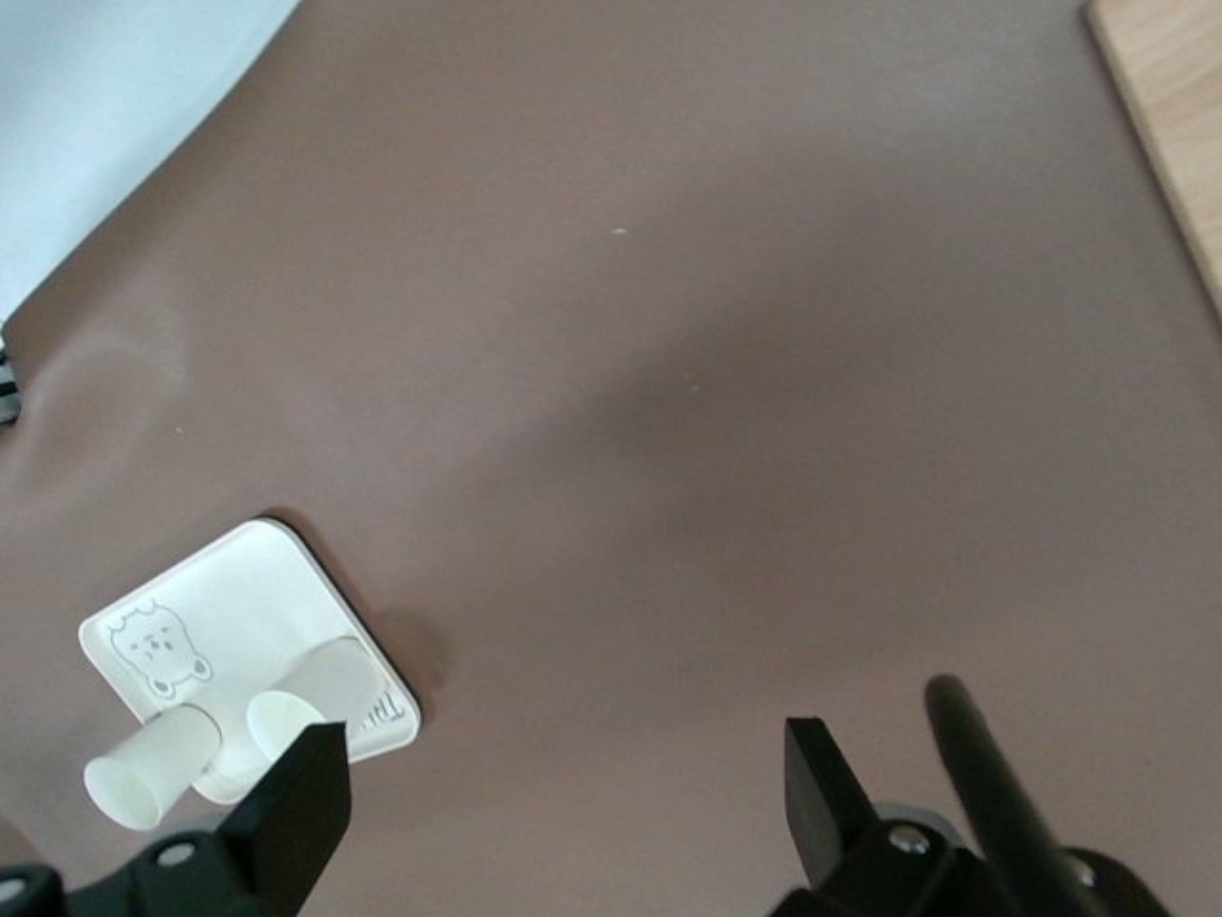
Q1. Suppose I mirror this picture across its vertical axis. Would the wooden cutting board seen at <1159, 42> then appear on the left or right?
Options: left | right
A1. left

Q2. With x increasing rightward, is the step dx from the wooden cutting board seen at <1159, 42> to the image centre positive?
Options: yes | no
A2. no

